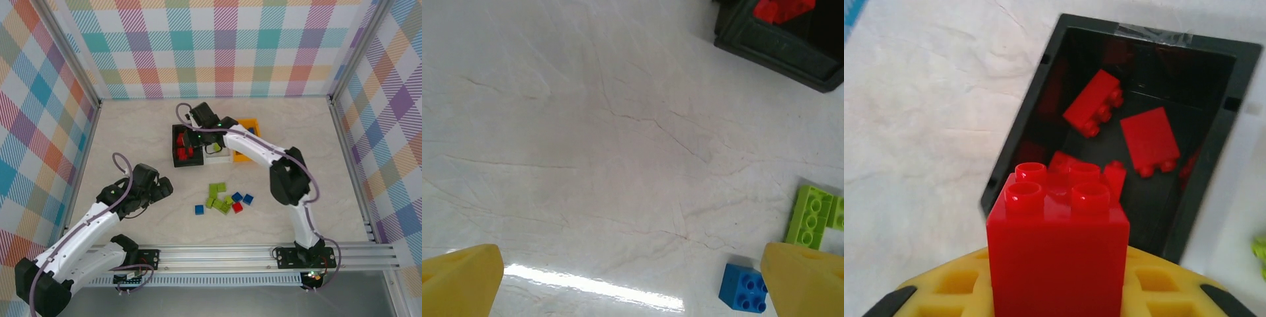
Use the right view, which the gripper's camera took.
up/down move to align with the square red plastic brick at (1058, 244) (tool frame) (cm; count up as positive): 3.2
